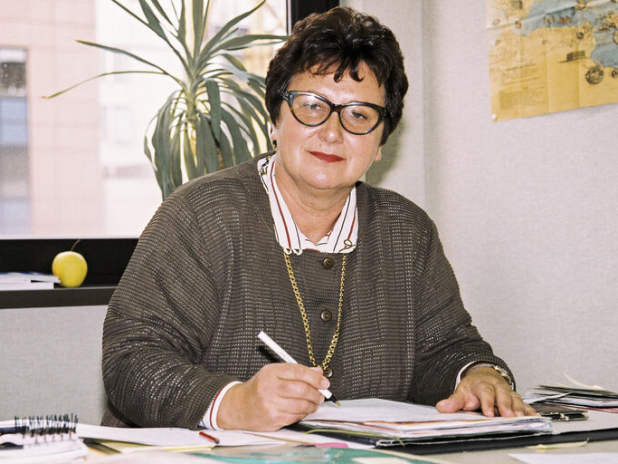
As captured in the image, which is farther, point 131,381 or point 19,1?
point 19,1

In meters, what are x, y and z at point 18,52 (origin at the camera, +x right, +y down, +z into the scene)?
(-0.83, -0.51, 2.22)

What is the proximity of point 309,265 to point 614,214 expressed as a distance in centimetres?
74

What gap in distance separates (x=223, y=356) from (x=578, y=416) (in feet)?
2.05

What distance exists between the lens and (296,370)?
1065 mm

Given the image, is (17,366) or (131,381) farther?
(17,366)

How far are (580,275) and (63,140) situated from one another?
1.48 metres

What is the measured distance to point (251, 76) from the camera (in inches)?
86.6

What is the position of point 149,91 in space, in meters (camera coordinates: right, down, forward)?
(-0.49, -0.43, 2.40)

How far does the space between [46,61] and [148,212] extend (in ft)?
1.76

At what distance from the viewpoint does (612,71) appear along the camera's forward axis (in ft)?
5.81

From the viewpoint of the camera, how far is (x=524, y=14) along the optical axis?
2.03 metres

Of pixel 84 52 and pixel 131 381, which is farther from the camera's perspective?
pixel 84 52

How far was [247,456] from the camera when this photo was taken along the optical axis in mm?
869

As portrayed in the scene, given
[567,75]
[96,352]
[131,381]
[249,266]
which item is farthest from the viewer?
[96,352]

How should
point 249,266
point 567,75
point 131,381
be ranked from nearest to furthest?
1. point 131,381
2. point 249,266
3. point 567,75

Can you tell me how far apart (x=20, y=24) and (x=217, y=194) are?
1080 mm

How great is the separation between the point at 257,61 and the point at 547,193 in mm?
1048

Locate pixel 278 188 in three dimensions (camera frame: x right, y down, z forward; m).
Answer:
(-0.06, -0.09, 1.63)

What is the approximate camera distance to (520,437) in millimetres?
1035

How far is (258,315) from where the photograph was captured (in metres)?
1.46

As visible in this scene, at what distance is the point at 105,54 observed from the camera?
92.2 inches

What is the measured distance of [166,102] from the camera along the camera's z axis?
7.27 ft
